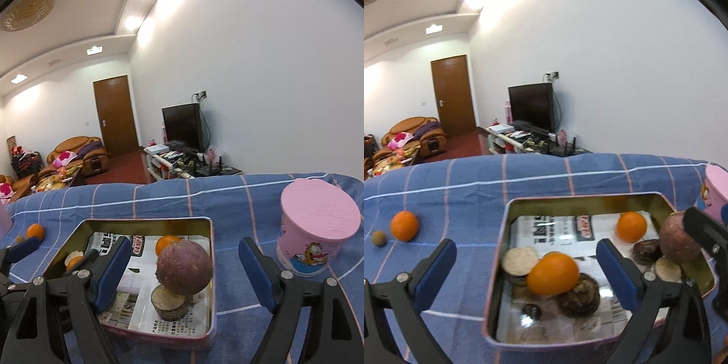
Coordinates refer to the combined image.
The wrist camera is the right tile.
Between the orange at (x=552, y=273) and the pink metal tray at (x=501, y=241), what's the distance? 5 cm
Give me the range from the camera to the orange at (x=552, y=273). 11 cm
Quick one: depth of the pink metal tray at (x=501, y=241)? 14 cm
